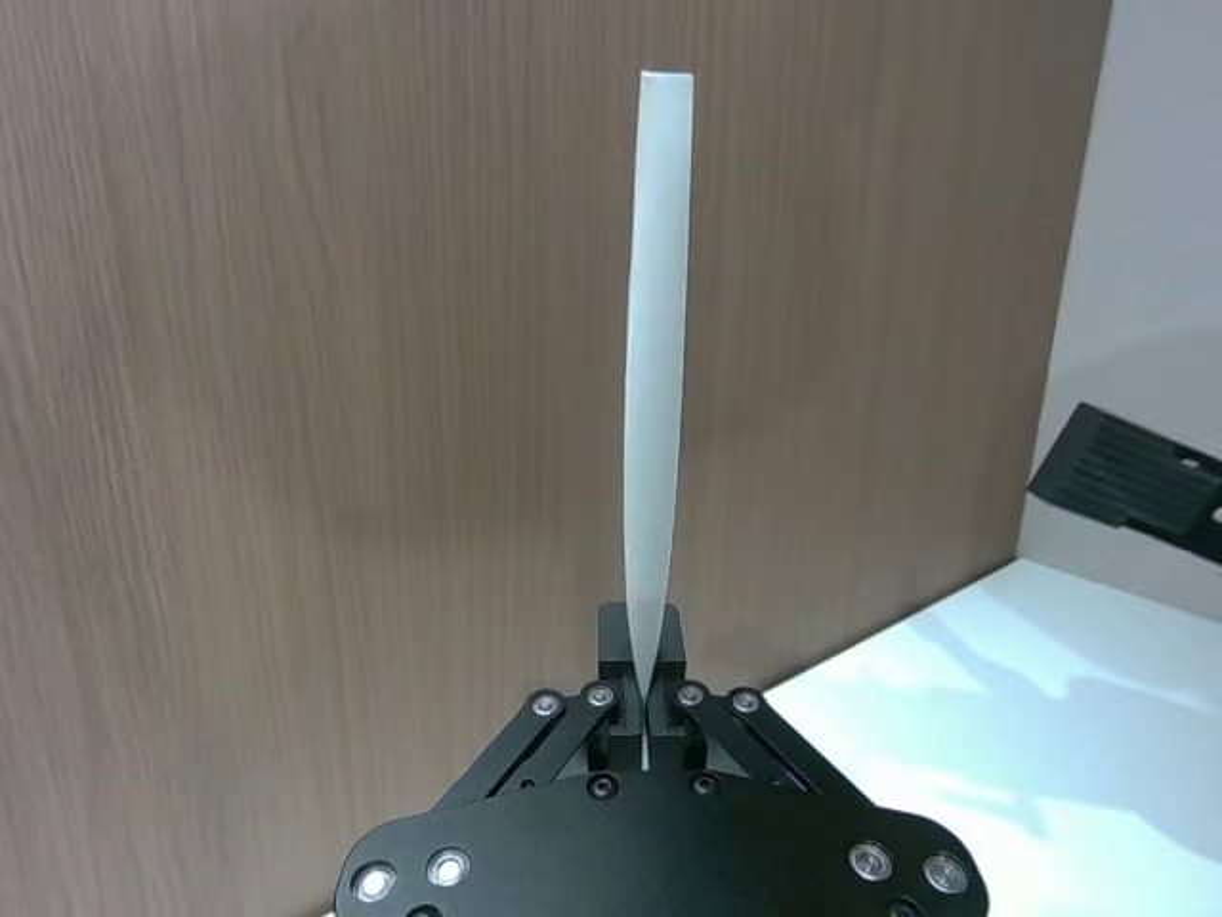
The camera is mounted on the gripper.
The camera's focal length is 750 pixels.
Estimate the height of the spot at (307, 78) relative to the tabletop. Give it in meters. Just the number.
0.356
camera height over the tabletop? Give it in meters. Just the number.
0.310
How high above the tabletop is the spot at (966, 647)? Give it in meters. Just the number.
0.000
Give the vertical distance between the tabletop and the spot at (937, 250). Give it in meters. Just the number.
0.305
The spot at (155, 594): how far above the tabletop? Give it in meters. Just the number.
0.173
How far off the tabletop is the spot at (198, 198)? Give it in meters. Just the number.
0.313
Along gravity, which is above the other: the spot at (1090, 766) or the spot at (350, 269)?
spot at (350, 269)
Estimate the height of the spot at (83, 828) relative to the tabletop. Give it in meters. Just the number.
0.084
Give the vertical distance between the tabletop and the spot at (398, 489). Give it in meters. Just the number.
0.197
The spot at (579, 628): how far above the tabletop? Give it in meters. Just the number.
0.098
